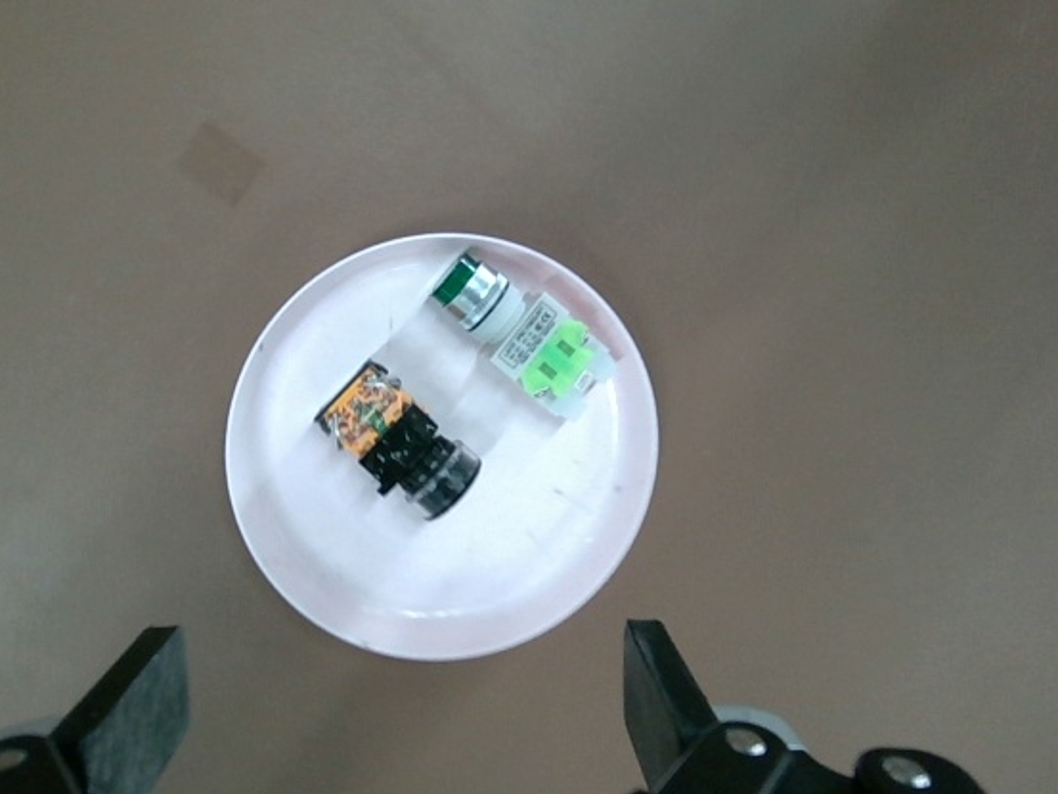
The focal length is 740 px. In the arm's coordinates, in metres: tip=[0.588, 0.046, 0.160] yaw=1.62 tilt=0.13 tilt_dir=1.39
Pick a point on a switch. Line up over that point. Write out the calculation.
Switch: at (391, 439)
Spot straight below the gripper: (387, 475)
Gap right in the image: about 0.002 m
Gap up in the image: about 0.016 m
Image right, in the arm's axes = (cos(yaw), sin(yaw)) = (cos(1.62), sin(1.62)) = (-0.049, 0.999)
Image up, in the arm's axes = (-sin(yaw), cos(yaw)) = (-0.999, -0.049)
Move = gap right * image right + gap up * image up = 0.002 * (-0.049, 0.999) + 0.016 * (-0.999, -0.049) = (-0.016, 0.001) m
Goal = tip + move = (0.588, 0.046) + (-0.016, 0.001) = (0.572, 0.047) m
Distance to move = sqrt((-0.016)^2 + 0.001^2) = 0.016 m
Already lined up (within 0.02 m)? 0.016 < 0.02, so yes
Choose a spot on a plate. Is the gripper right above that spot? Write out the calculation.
Plate: at (297, 555)
Spot straight below the gripper: (387, 475)
Gap right in the image: about -0.040 m
Gap up in the image: about -0.040 m
Image right, in the arm's axes = (cos(yaw), sin(yaw)) = (cos(1.62), sin(1.62)) = (-0.049, 0.999)
Image up, in the arm's axes = (-sin(yaw), cos(yaw)) = (-0.999, -0.049)
Move = gap right * image right + gap up * image up = -0.040 * (-0.049, 0.999) + (-0.040) * (-0.999, -0.049) = (0.042, -0.038) m
Goal = tip + move = (0.588, 0.046) + (0.042, -0.038) = (0.630, 0.008) m
Distance to move = sqrt(0.042^2 + (-0.038)^2) = 0.057 m
Lined up (within 0.02 m)? 0.057 >= 0.02, so no
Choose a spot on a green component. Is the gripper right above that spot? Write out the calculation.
Green component: at (521, 330)
Spot straight below the gripper: (387, 475)
Gap right in the image: about 0.056 m
Gap up in the image: about 0.057 m
Image right, in the arm's axes = (cos(yaw), sin(yaw)) = (cos(1.62), sin(1.62)) = (-0.049, 0.999)
Image up, in the arm's axes = (-sin(yaw), cos(yaw)) = (-0.999, -0.049)
Move = gap right * image right + gap up * image up = 0.056 * (-0.049, 0.999) + 0.057 * (-0.999, -0.049) = (-0.060, 0.053) m
Goal = tip + move = (0.588, 0.046) + (-0.060, 0.053) = (0.528, 0.099) m
Distance to move = sqrt((-0.060)^2 + 0.053^2) = 0.080 m
Lined up (within 0.02 m)? 0.080 >= 0.02, so no
